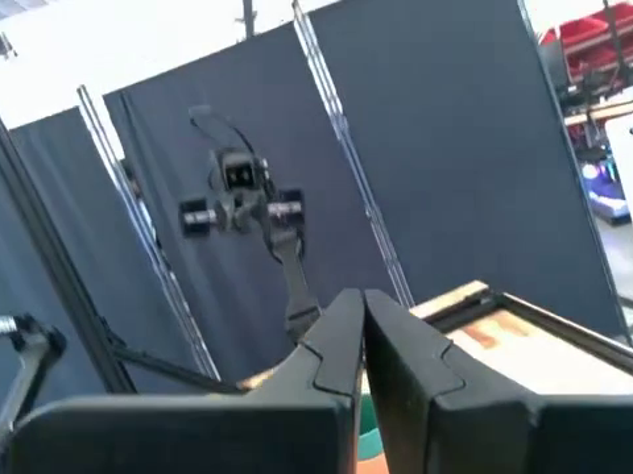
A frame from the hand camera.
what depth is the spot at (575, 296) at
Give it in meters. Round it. roughly 1.73 m
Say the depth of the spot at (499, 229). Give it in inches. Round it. roughly 66 in
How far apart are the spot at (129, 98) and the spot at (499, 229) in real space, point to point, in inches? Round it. roughly 59 in
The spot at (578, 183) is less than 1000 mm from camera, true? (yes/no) no
